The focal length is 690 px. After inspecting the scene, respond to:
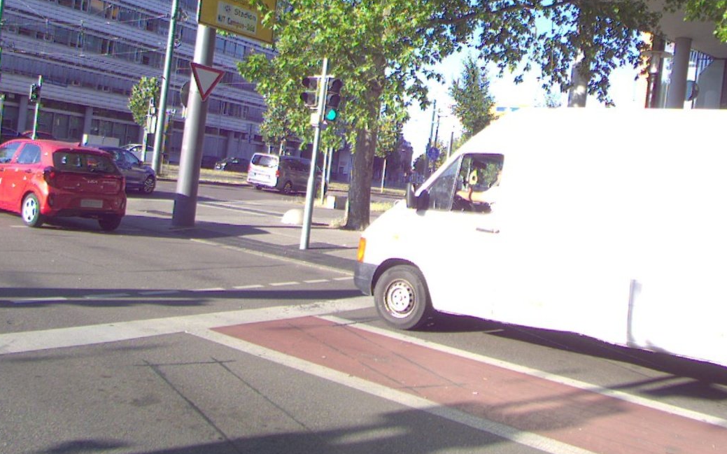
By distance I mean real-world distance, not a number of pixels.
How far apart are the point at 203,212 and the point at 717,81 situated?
31.9m

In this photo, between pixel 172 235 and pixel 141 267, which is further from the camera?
pixel 172 235

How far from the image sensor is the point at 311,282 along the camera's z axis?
1023cm

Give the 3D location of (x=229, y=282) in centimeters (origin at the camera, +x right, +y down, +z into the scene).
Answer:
(-176, 71, 942)

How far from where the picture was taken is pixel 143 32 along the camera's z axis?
68414mm

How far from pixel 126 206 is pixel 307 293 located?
5.24 metres

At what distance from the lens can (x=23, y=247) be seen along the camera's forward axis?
10098mm

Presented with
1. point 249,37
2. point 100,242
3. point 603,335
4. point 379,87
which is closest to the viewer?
point 603,335

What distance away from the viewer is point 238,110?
3156 inches

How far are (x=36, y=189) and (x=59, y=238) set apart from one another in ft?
4.07

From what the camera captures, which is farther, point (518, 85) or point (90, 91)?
point (90, 91)

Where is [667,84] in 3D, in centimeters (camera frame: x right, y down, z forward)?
(1751, -786, 3830)

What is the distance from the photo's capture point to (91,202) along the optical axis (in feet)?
40.6

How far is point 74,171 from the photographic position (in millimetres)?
12096

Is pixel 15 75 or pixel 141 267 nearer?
pixel 141 267

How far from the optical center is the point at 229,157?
80.6m

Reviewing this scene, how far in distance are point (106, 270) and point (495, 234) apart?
5.21m

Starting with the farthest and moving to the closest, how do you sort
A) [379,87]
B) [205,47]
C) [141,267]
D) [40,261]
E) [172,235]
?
1. [205,47]
2. [379,87]
3. [172,235]
4. [141,267]
5. [40,261]

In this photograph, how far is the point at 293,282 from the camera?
33.1 feet

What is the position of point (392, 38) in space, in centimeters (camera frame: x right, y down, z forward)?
(70, -421, 1575)

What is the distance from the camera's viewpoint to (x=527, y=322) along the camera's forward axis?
266 inches

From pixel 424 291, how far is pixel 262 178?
88.1 ft

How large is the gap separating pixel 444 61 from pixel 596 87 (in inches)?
331
